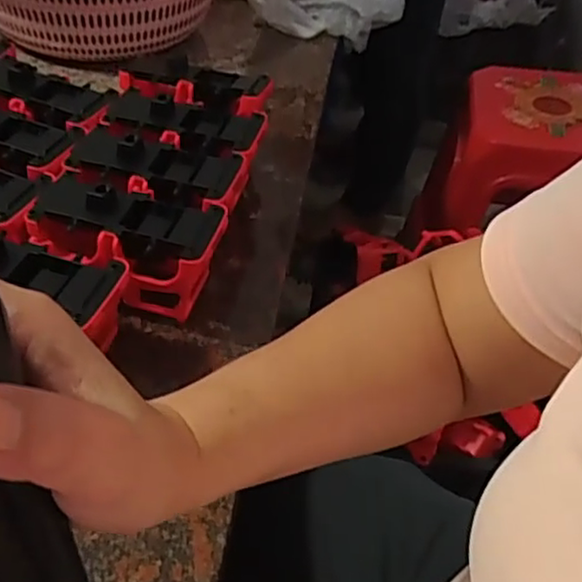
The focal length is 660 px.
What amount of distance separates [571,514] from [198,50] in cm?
87.6

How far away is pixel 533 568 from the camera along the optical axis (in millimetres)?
225

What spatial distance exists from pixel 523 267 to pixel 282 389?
0.382 feet

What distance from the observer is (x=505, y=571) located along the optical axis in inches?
9.41

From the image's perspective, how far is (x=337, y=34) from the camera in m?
1.06

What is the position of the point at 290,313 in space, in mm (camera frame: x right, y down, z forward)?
(-5, 54, 1596)

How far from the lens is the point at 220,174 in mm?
608

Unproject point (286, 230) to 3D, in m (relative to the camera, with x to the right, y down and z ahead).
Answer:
(-0.007, -0.062, 0.703)

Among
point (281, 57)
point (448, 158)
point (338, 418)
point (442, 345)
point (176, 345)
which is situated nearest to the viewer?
point (338, 418)

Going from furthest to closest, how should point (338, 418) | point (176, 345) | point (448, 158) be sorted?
point (448, 158) → point (176, 345) → point (338, 418)

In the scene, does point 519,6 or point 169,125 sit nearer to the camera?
point 169,125

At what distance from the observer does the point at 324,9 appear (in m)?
1.02

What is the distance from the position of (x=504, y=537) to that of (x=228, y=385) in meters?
0.12

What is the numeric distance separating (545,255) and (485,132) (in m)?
1.03

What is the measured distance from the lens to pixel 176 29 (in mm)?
907

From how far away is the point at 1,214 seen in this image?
1.711 feet

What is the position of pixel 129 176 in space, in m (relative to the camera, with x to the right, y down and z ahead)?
(-0.144, -0.102, 0.585)

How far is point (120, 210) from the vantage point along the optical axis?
538mm

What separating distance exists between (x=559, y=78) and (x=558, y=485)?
1.30 m

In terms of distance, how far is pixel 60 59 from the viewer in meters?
0.90

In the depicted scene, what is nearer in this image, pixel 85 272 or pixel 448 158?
pixel 85 272

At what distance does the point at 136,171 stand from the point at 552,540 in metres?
0.47

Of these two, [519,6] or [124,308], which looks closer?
[124,308]
